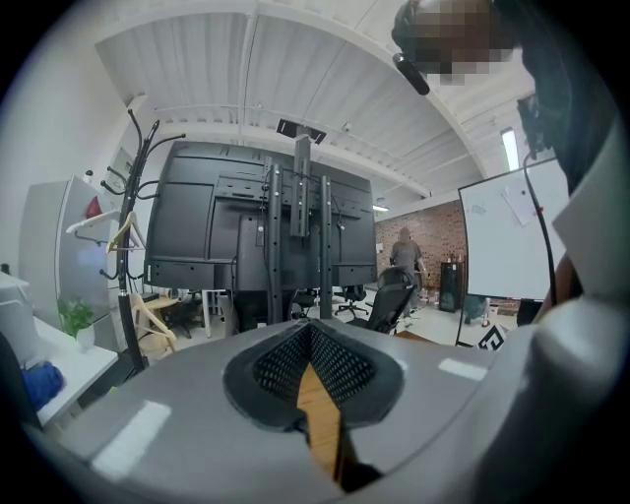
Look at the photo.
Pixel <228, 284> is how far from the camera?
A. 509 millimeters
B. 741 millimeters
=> A
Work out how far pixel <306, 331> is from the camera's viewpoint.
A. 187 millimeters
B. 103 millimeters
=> B
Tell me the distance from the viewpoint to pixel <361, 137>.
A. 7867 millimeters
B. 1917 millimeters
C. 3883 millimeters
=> B
